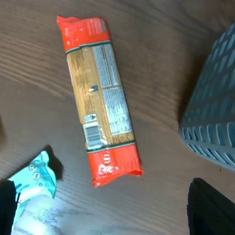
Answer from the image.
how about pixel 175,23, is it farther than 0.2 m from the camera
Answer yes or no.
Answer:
Yes.
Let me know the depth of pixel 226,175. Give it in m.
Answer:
0.424
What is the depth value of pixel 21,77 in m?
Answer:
0.378
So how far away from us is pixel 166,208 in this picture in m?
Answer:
0.401
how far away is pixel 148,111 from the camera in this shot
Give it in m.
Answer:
0.411
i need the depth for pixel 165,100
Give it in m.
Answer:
0.419
